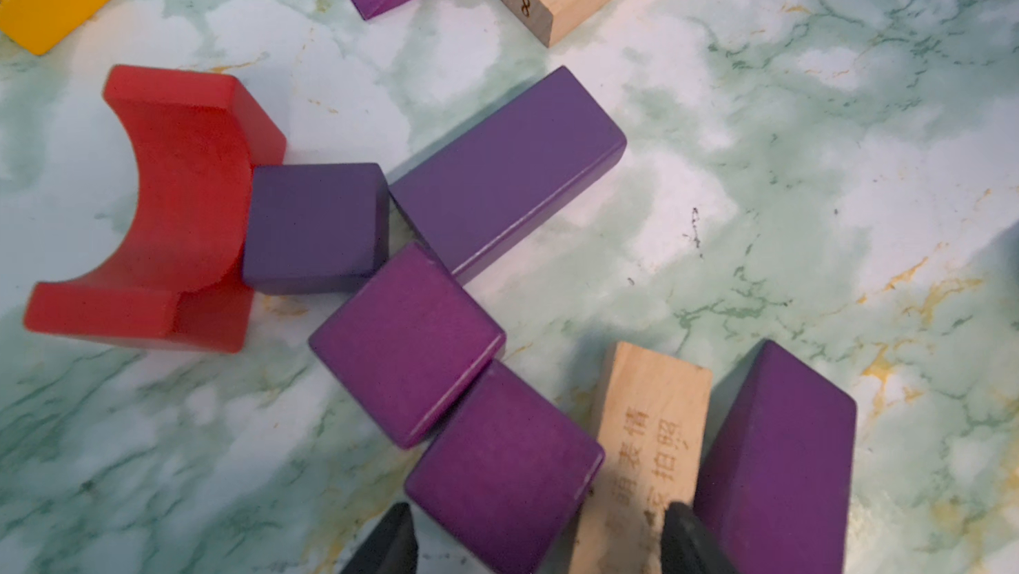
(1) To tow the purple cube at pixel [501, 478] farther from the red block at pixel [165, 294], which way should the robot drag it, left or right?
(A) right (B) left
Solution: (A) right
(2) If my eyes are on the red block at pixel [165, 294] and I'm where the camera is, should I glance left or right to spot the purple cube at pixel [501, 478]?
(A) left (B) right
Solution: (B) right
